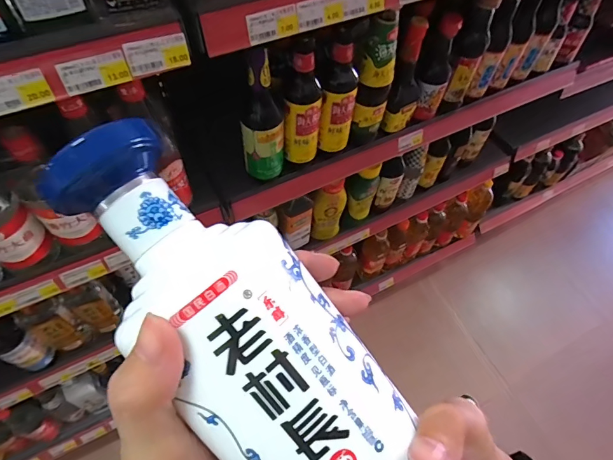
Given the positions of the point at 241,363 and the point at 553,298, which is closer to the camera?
the point at 241,363

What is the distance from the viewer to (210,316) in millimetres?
149

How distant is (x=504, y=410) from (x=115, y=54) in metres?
1.399

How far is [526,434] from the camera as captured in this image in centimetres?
123.6

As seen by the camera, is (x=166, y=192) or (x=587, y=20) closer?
(x=166, y=192)

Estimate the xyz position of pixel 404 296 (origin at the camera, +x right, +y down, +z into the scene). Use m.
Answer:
(0.339, 0.229, 1.389)

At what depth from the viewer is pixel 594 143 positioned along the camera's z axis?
1458mm

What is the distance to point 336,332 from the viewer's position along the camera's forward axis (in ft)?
0.568

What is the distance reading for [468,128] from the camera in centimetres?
96.8

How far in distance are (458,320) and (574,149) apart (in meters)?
0.695

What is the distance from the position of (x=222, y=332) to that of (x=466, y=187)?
1172 millimetres

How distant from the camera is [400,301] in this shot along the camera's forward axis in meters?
1.399

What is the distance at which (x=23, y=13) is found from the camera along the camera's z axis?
1.139 feet

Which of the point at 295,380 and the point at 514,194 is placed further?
the point at 514,194

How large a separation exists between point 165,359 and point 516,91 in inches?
39.51

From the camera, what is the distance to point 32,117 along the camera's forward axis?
19.90 inches

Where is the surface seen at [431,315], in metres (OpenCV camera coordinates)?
(0.427, 0.292, 1.375)

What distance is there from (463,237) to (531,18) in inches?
30.69

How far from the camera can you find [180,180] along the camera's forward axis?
0.600 metres

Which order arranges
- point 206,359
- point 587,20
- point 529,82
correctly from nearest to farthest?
point 206,359, point 587,20, point 529,82

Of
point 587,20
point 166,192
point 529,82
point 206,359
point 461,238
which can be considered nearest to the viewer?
point 206,359

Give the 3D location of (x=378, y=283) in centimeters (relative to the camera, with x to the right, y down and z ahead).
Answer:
(23.3, 17.3, 131.2)

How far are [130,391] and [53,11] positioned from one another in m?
0.369
